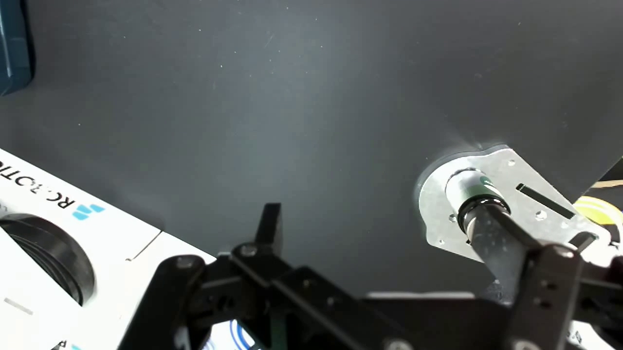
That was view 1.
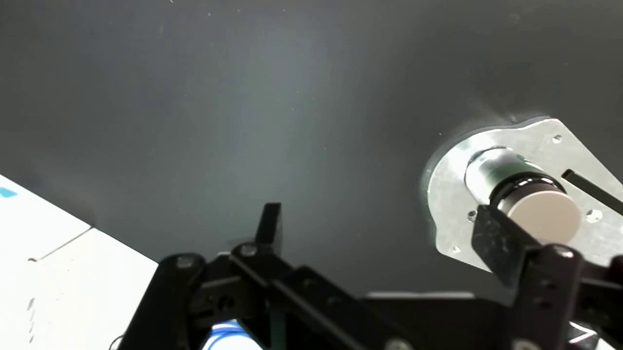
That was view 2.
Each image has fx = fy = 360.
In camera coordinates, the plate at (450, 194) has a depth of 40.7 cm.
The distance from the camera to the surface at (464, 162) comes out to 39.3 cm.
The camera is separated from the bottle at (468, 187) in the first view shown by 47.2 cm.
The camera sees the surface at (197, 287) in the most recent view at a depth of 10.0 cm.
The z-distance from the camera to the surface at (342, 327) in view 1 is 7.5 cm.
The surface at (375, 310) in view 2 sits 8.1 cm from the camera.
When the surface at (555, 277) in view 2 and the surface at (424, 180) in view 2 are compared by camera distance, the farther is the surface at (424, 180) in view 2.
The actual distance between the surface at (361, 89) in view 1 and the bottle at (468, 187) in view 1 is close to 20.0 cm.
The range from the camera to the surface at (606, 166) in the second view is 38.9 cm.
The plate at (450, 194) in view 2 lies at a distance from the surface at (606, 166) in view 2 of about 16.7 cm.
